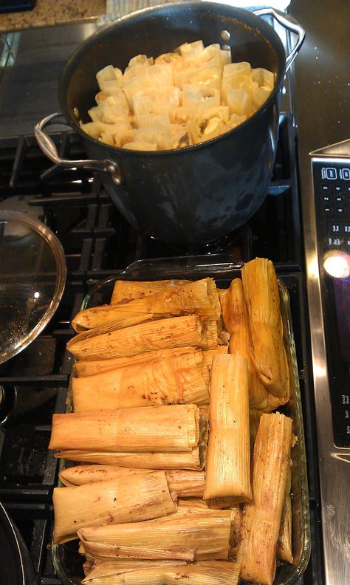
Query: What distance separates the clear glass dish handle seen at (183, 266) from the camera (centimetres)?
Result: 83.4 cm
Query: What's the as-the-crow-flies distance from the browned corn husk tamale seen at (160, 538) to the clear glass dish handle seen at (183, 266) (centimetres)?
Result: 31.3 cm
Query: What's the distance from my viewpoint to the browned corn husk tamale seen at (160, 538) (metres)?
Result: 0.653 m
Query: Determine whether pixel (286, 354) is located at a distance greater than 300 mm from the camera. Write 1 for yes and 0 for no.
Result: 1
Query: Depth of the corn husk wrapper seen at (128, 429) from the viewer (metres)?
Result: 0.698 m
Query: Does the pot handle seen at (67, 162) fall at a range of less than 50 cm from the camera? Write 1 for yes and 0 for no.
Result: 0
